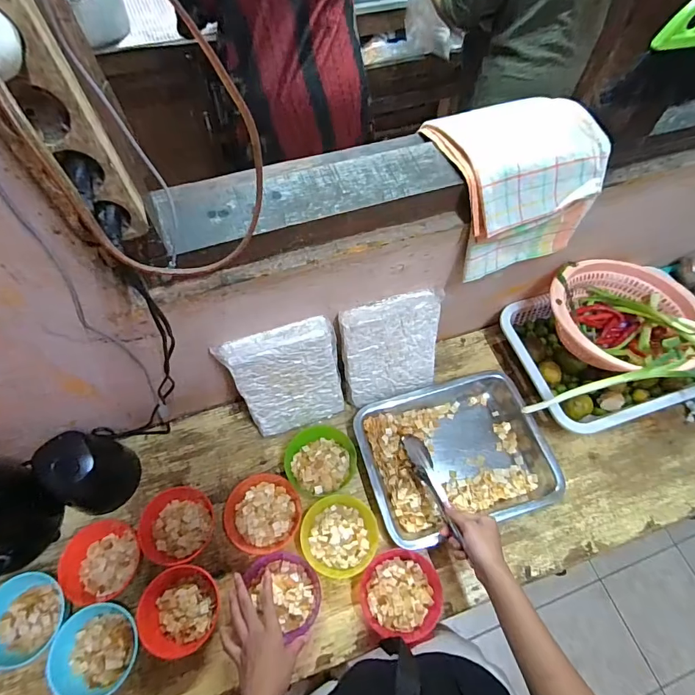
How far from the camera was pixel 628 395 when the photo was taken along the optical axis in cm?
73.7

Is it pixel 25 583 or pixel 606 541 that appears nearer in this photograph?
pixel 25 583

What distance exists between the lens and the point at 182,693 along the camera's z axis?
0.555m

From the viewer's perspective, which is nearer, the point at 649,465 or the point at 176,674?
the point at 176,674

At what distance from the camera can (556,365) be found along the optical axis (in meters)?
0.735

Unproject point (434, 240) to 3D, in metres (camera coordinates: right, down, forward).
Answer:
(0.115, -0.141, 0.560)

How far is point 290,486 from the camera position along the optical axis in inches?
26.77

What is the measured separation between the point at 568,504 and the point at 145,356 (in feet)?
2.275

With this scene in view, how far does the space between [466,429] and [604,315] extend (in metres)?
0.324

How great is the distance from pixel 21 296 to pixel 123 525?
1.298 feet

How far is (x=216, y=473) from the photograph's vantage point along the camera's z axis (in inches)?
27.85

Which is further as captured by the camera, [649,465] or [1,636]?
[649,465]

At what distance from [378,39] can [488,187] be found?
1.251 meters

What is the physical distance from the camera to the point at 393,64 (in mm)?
1355

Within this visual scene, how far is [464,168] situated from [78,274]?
440 mm

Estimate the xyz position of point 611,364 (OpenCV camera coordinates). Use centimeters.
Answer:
(41.8, 2.9, 65.8)

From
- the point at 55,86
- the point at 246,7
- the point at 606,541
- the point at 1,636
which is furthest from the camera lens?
the point at 246,7

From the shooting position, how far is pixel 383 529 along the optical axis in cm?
64.3

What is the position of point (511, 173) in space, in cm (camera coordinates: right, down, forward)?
(19.9, -20.9, 51.3)

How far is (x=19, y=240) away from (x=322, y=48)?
2.923 ft

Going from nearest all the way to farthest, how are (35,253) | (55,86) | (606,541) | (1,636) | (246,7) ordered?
1. (55,86)
2. (35,253)
3. (1,636)
4. (606,541)
5. (246,7)

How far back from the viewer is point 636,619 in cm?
116.9

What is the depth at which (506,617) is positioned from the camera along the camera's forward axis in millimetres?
464
